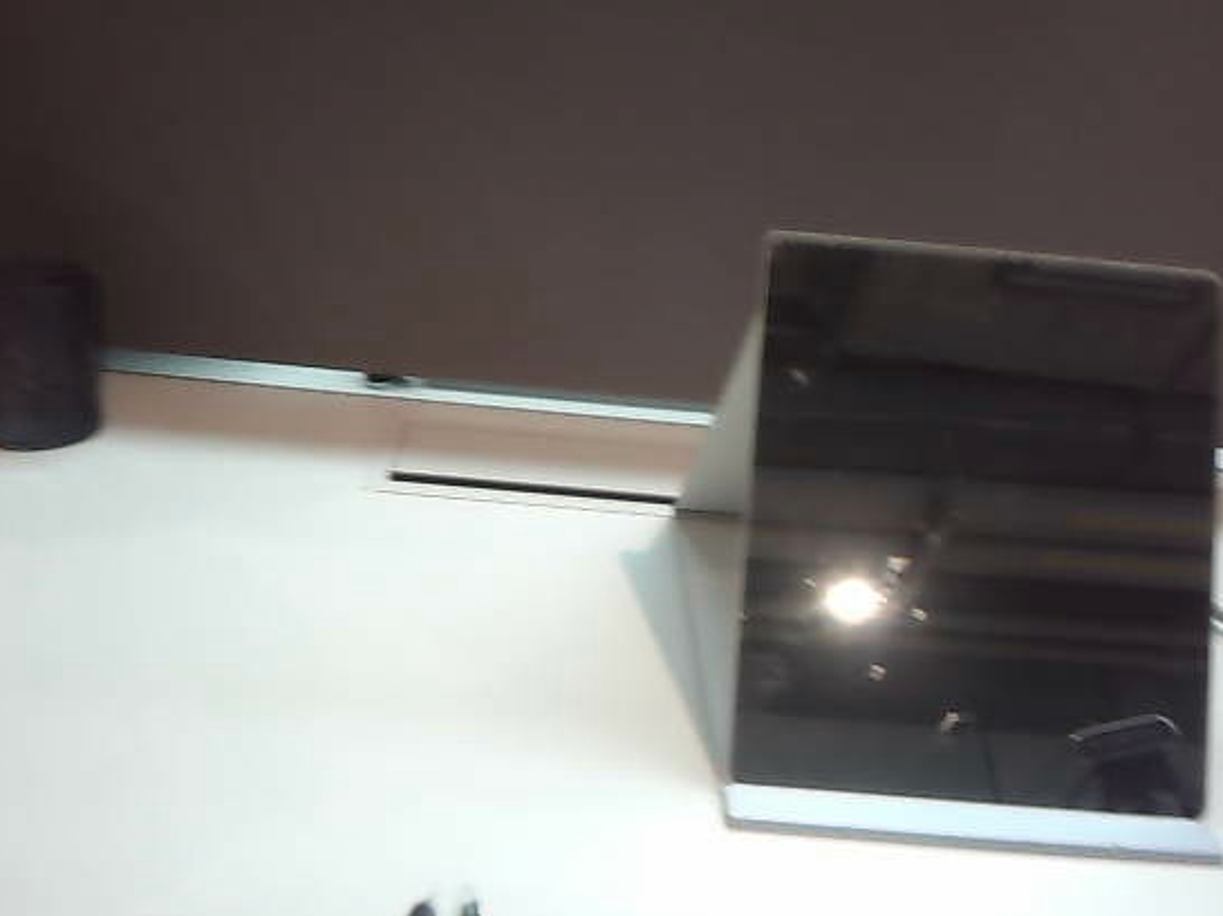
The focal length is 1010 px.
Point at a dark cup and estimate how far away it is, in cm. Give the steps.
Position in the image: (30, 357)
Opposite edges: (20, 260), (42, 449)
Size in the image = √((42 − 20)² + (449 − 260)²) = 190 px
Real size ≈ 11.1 cm
Depth = focal length × real size / size in the image = 1010 × 11.1 / 190 = 59.0 cm
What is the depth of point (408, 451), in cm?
64.7
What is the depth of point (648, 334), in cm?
69.6
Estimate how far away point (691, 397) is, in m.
0.72
